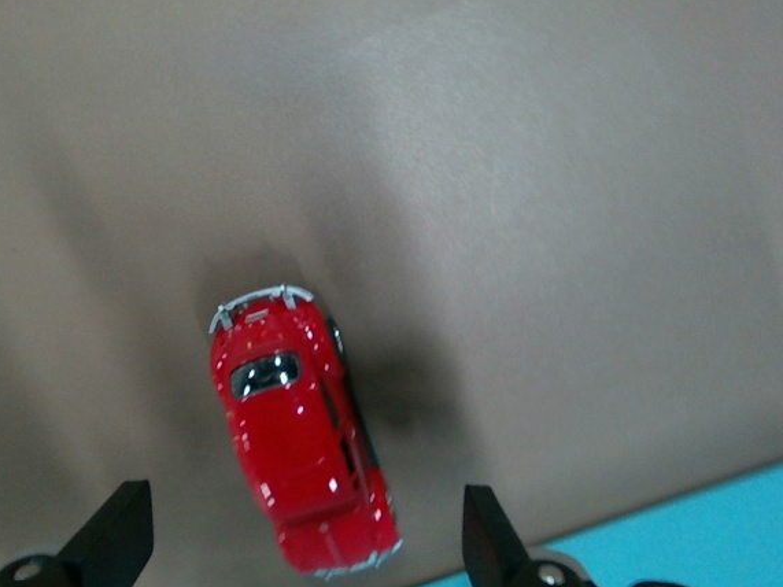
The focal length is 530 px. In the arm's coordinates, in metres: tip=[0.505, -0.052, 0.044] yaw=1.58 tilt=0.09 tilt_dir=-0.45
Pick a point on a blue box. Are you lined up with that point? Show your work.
Blue box: pixel (673, 550)
Where the gripper would land: (313, 494)
Offset right in the picture ≈ 0.138 m
Offset up in the picture ≈ -0.047 m
Picture right, in the arm's axes = (cos(yaw), sin(yaw)) = (cos(1.58), sin(1.58)) = (-0.009, 1.000)
Picture up, in the arm's axes = (-sin(yaw), cos(yaw)) = (-1.000, -0.009)
Move = offset right × picture right + offset up × picture up = 0.138 × (-0.009, 1.000) + (-0.047) × (-1.000, -0.009) = (0.046, 0.138) m
Goal = tip + move = (0.505, -0.052) + (0.046, 0.138) = (0.551, 0.086) m
Distance to move = √(0.046² + 0.138²) = 0.145 m
Lined up (within 0.02 m)? 0.145 ≥ 0.02, so no
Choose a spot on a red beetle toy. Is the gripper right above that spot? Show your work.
Red beetle toy: pixel (299, 429)
Where the gripper would land: (313, 494)
Offset right in the picture ≈ -0.004 m
Offset up in the picture ≈ 0.021 m
Picture right, in the arm's axes = (cos(yaw), sin(yaw)) = (cos(1.58), sin(1.58)) = (-0.009, 1.000)
Picture up, in the arm's axes = (-sin(yaw), cos(yaw)) = (-1.000, -0.009)
Move = offset right × picture right + offset up × picture up = -0.004 × (-0.009, 1.000) + 0.021 × (-1.000, -0.009) = (-0.021, -0.004) m
Goal = tip + move = (0.505, -0.052) + (-0.021, -0.004) = (0.484, -0.056) m
Distance to move = √((-0.021)² + (-0.004)²) = 0.021 m
Lined up (within 0.02 m)? 0.021 ≥ 0.02, so no
